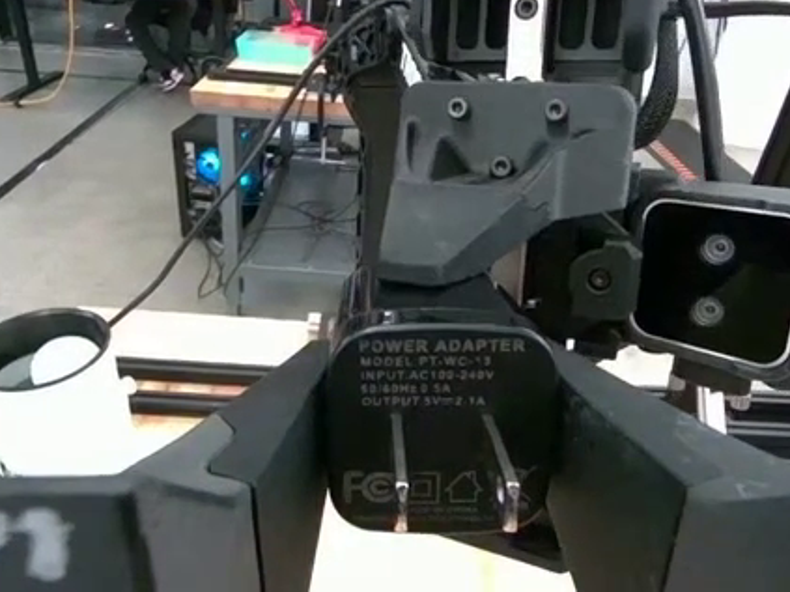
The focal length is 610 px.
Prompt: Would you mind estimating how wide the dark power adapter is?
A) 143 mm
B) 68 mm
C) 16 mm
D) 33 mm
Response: D)

